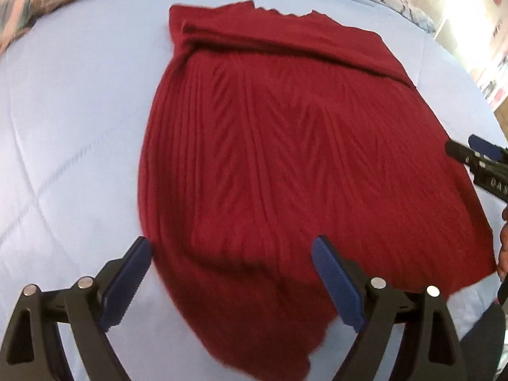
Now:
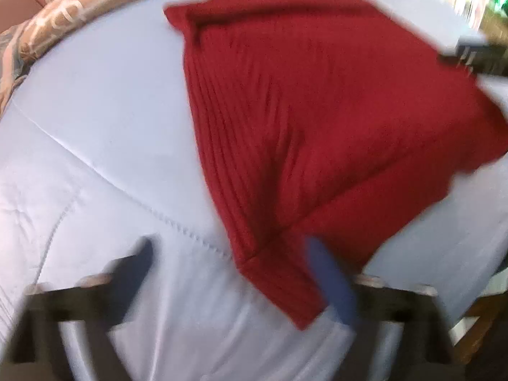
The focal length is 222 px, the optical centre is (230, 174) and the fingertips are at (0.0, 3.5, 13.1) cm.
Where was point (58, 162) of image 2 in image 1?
[12, 169]
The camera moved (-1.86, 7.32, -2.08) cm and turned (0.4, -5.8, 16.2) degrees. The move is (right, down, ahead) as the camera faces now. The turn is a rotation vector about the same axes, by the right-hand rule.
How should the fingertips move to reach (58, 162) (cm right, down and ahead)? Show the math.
In image 1: (12, 169)
Lens distortion: too large to triangulate
Depth ≈ 19.6 cm
Right of the camera ≈ -19.5 cm
Down from the camera ≈ -1.3 cm
From the fingertips = (right, down, depth) − fingertips = (-19.5, -1.3, 19.6) − (0.0, 3.5, 13.1) = (-19.5, -4.8, 6.5) cm
Between the fingers? no
